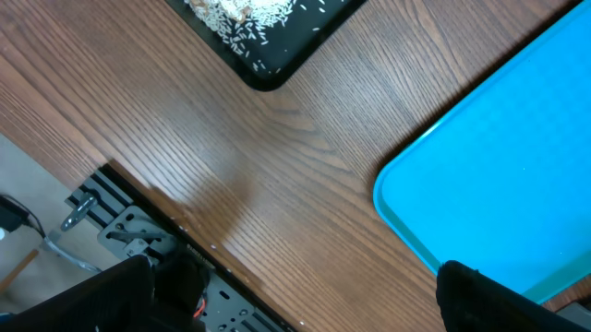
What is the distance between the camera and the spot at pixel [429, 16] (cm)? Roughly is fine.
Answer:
30 centimetres.
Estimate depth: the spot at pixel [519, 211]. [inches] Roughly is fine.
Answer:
15 inches.
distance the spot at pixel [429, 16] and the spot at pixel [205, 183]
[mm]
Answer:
303 millimetres.
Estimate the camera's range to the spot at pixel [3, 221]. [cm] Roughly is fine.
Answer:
42 centimetres.
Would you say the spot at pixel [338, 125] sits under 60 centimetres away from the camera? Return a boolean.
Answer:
True
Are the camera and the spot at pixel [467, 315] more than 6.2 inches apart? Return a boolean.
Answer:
False
